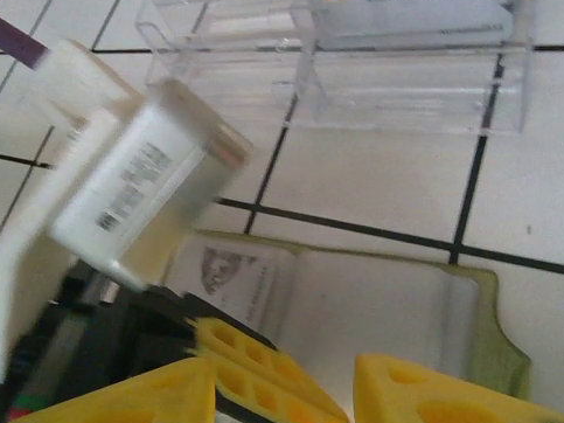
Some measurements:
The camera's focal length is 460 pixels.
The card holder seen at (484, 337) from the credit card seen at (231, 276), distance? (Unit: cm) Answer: 11.2 cm
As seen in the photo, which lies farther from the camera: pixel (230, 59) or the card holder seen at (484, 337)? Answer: pixel (230, 59)
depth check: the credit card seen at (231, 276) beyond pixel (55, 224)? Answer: yep
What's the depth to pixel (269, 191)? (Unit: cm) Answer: 24.0 cm
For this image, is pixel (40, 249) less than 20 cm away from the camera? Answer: yep
